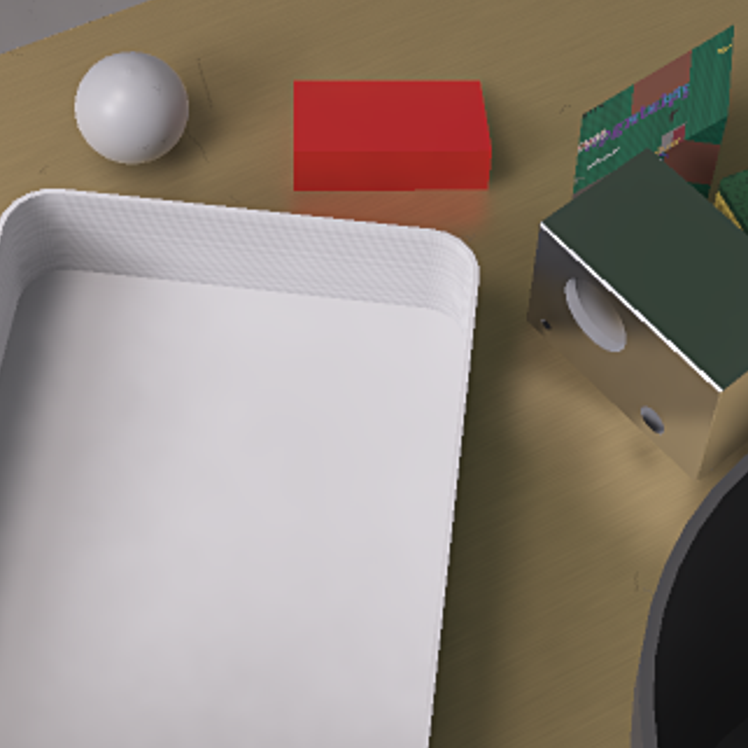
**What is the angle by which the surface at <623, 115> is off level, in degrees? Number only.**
52

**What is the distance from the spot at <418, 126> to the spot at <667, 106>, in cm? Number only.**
9.0

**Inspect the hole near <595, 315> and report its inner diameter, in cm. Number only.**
2.9

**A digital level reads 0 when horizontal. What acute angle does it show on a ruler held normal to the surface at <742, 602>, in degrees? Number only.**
9

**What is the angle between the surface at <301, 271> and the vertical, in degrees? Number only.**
0

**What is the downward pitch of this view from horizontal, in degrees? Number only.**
58

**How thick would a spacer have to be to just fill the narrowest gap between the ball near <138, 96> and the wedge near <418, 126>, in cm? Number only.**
3.7

